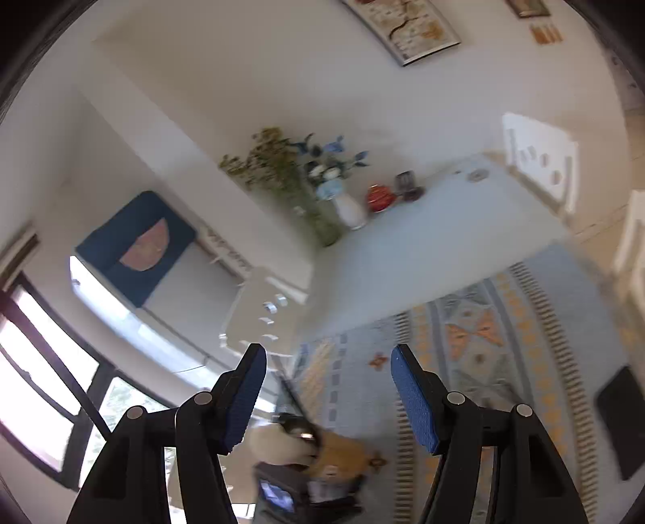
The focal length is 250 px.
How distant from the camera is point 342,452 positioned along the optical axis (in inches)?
11.55

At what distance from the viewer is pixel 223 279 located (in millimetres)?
1219

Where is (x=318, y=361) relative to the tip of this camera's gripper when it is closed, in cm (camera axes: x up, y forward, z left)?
(-14.2, 43.9, 1.2)

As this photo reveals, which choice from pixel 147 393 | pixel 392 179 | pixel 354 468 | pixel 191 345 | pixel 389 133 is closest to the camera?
pixel 354 468

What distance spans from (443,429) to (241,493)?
66.5cm

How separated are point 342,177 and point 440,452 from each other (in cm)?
84.6

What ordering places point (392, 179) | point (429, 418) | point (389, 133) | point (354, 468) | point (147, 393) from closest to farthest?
point (429, 418) → point (354, 468) → point (389, 133) → point (392, 179) → point (147, 393)

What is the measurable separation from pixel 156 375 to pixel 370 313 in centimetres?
139.8

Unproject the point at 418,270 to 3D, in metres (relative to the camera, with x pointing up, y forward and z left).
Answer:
(0.036, 0.564, -0.227)

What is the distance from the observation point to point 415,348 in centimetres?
42.0

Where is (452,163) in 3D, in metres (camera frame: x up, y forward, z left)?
(0.459, 0.758, -0.483)

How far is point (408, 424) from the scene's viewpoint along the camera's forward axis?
1.088 feet

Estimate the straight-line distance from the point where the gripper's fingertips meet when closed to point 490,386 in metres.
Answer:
0.31

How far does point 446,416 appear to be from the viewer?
0.07 meters

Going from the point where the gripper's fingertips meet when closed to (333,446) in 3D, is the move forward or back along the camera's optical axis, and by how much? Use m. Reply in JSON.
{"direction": "forward", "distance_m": 0.157}

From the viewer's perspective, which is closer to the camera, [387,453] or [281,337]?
[387,453]

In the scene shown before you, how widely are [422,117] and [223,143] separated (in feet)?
2.36

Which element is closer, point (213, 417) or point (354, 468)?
point (213, 417)

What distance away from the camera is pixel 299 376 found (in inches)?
22.38

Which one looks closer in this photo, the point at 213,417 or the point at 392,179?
the point at 213,417

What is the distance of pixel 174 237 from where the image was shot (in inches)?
40.02

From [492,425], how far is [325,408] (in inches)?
17.47

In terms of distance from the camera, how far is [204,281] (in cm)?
112.0

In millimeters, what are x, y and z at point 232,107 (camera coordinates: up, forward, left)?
(652, 696, 331)

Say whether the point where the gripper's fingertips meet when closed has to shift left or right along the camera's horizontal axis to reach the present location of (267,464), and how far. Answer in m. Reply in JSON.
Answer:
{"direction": "left", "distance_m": 0.075}

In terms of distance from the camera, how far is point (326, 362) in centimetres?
54.7

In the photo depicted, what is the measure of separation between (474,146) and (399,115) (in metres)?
0.31
